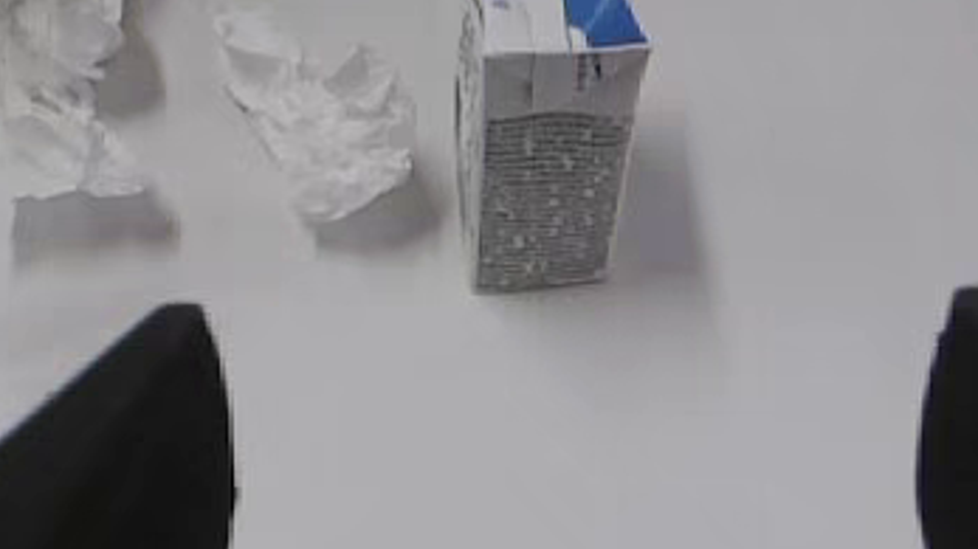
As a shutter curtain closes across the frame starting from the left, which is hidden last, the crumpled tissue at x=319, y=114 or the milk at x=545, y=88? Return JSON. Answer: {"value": "the milk"}
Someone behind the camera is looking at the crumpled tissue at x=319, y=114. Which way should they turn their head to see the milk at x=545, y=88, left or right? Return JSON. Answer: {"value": "right"}
